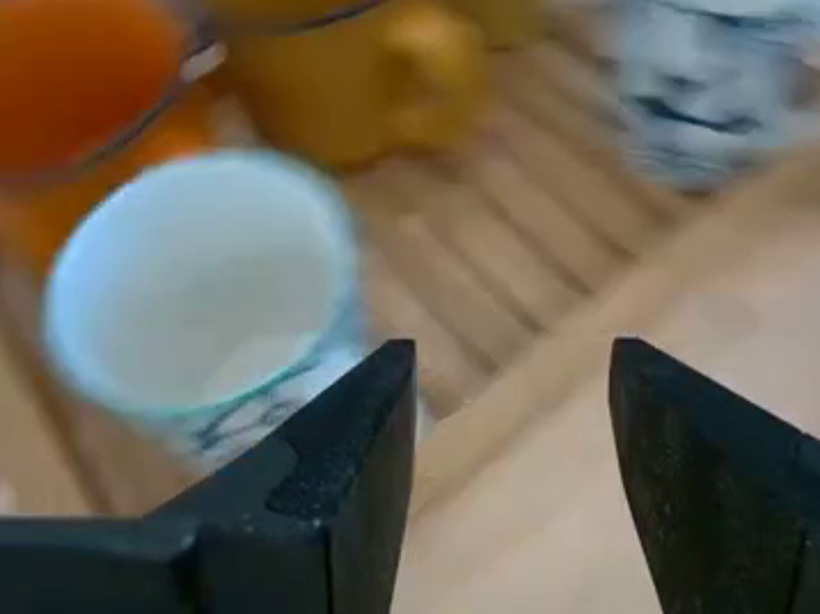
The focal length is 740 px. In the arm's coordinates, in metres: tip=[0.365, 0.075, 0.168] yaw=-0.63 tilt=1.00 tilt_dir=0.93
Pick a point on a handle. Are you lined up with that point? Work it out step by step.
Handle: pixel (431, 42)
Spot straight below the gripper: (460, 609)
Offset right in the picture ≈ -0.014 m
Offset up in the picture ≈ 0.183 m
Picture right, in the arm's axes = (cos(yaw), sin(yaw)) = (cos(-0.63), sin(-0.63)) = (0.808, -0.589)
Picture up, in the arm's axes = (-sin(yaw), cos(yaw)) = (0.589, 0.808)
Move = offset right × picture right + offset up × picture up = -0.014 × (0.808, -0.589) + 0.183 × (0.589, 0.808) = (0.096, 0.156) m
Target = tip + move = (0.365, 0.075) + (0.096, 0.156) = (0.461, 0.231) m
Distance to move = √(0.096² + 0.156²) = 0.183 m
Lined up (within 0.02 m)? 0.183 ≥ 0.02, so no
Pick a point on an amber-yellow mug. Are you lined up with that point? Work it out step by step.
Amber-yellow mug: pixel (356, 76)
Spot straight below the gripper: (460, 609)
Offset right in the picture ≈ -0.043 m
Offset up in the picture ≈ 0.180 m
Picture right, in the arm's axes = (cos(yaw), sin(yaw)) = (cos(-0.63), sin(-0.63)) = (0.808, -0.589)
Picture up, in the arm's axes = (-sin(yaw), cos(yaw)) = (0.589, 0.808)
Move = offset right × picture right + offset up × picture up = -0.043 × (0.808, -0.589) + 0.180 × (0.589, 0.808) = (0.071, 0.171) m
Target = tip + move = (0.365, 0.075) + (0.071, 0.171) = (0.436, 0.246) m
Distance to move = √(0.071² + 0.171²) = 0.185 m
Lined up (within 0.02 m)? 0.185 ≥ 0.02, so no
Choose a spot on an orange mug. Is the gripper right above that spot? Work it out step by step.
Orange mug: pixel (35, 106)
Spot straight below the gripper: (460, 609)
Offset right in the picture ≈ -0.173 m
Offset up in the picture ≈ 0.172 m
Picture right, in the arm's axes = (cos(yaw), sin(yaw)) = (cos(-0.63), sin(-0.63)) = (0.808, -0.589)
Picture up, in the arm's axes = (-sin(yaw), cos(yaw)) = (0.589, 0.808)
Move = offset right × picture right + offset up × picture up = -0.173 × (0.808, -0.589) + 0.172 × (0.589, 0.808) = (-0.038, 0.241) m
Target = tip + move = (0.365, 0.075) + (-0.038, 0.241) = (0.327, 0.316) m
Distance to move = √((-0.038)² + 0.241²) = 0.244 m
Lined up (within 0.02 m)? 0.244 ≥ 0.02, so no
